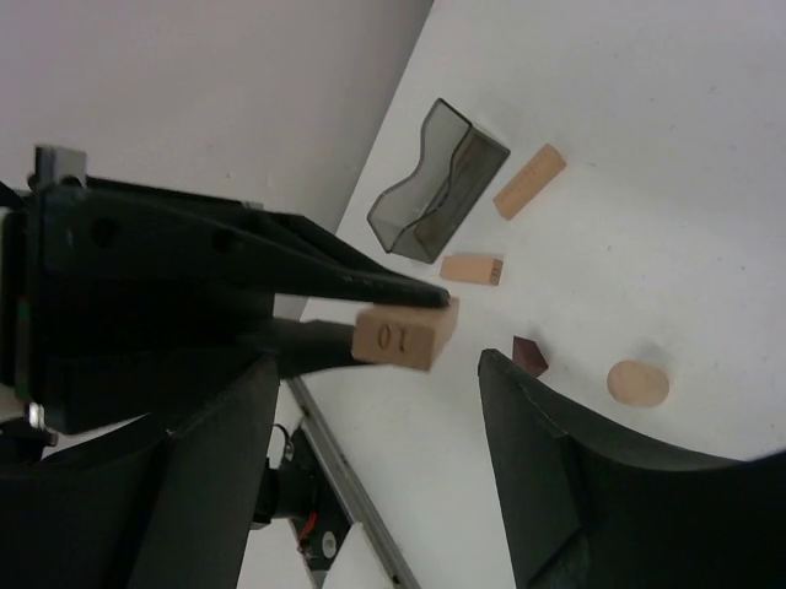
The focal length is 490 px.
Suppose a fan blew on the pale wood block at pixel (547, 165) from the side that faces the centre of the picture. Which way would it get pushed, right or left?
Answer: right
Which is nearer to bumping into the bottom border of the picture: the dark red-brown cube at pixel (528, 356) or the pale wood block at pixel (547, 165)?
Answer: the dark red-brown cube
